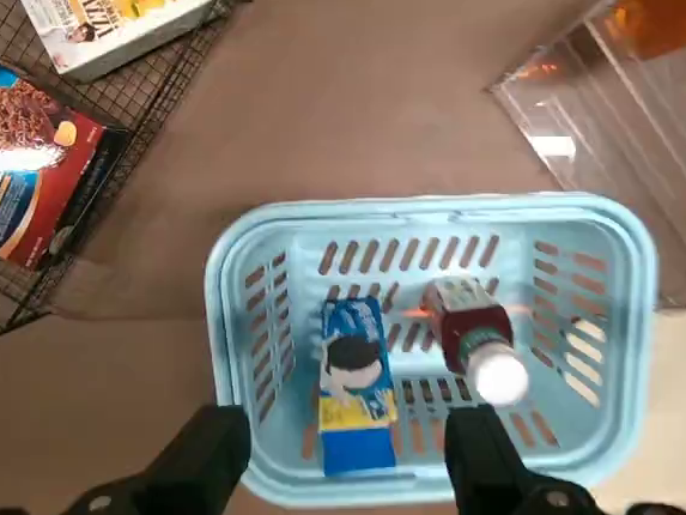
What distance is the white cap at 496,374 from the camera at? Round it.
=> The white cap at 496,374 sits about 32 centimeters away.
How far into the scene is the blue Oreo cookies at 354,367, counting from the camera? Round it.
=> Around 40 centimeters.
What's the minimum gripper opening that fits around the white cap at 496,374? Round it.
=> Probably around 4 centimeters.
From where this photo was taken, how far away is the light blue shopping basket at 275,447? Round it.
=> I'd estimate 38 centimeters.
